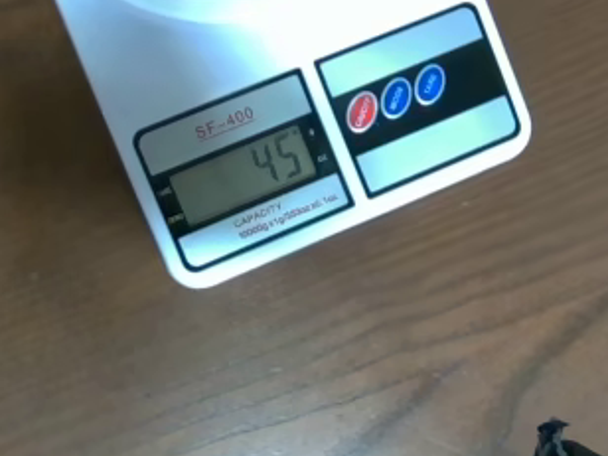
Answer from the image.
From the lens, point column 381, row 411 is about 24.9 centimetres away.
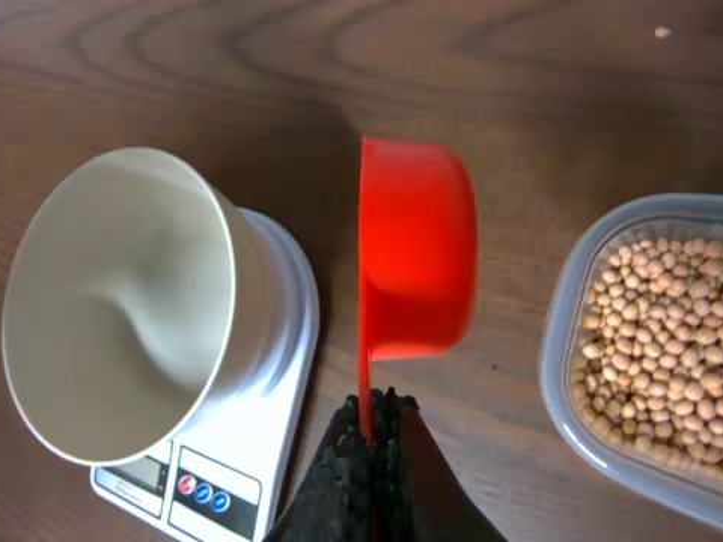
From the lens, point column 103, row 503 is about 36.6 centimetres away.
